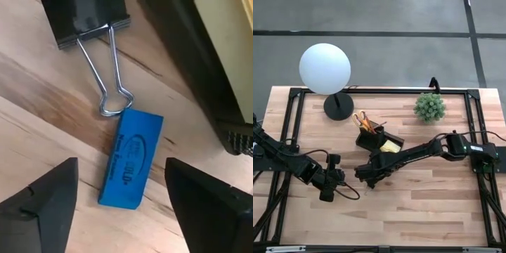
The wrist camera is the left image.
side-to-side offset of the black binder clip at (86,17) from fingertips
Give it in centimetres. Left by 1.8cm
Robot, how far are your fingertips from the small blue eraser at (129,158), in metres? 0.007m
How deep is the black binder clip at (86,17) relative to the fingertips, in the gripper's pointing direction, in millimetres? 6mm
